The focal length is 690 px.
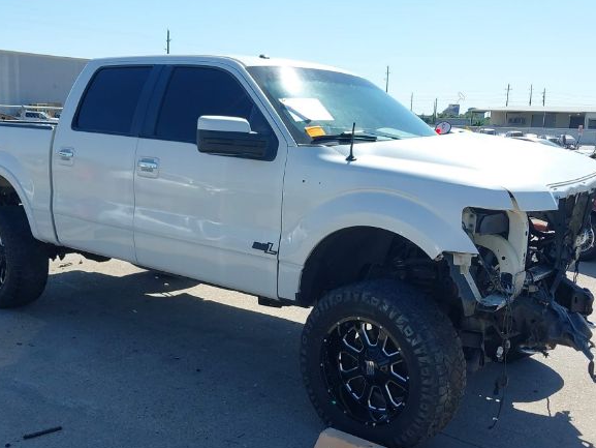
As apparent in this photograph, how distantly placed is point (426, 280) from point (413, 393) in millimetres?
829

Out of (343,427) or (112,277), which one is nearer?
(343,427)

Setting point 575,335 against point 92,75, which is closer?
point 575,335

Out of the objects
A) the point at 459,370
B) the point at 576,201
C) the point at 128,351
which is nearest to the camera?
the point at 459,370

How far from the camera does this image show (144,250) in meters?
5.12

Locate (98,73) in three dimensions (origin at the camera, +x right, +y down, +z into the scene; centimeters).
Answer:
(-166, -125, 575)

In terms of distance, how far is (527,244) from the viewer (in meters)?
3.76

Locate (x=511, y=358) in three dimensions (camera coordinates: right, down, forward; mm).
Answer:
(1691, 1063, 5441)

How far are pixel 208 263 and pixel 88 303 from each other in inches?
103

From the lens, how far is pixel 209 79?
4.88 meters

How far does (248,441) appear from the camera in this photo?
4020mm

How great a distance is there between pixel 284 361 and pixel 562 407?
2.04 m

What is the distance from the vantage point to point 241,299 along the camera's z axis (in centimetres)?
716

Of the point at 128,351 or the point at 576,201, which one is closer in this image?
the point at 576,201

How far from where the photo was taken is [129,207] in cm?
514

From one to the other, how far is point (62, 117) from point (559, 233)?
4.05m

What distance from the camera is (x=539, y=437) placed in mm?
4232

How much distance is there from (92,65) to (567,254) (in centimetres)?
402

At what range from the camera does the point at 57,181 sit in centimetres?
573

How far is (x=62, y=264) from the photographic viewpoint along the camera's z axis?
860cm

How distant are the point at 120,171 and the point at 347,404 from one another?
97.6 inches

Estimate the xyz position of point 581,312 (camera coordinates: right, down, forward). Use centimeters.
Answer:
(183, 57, 445)

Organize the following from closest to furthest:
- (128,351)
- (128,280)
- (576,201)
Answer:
(576,201) → (128,351) → (128,280)
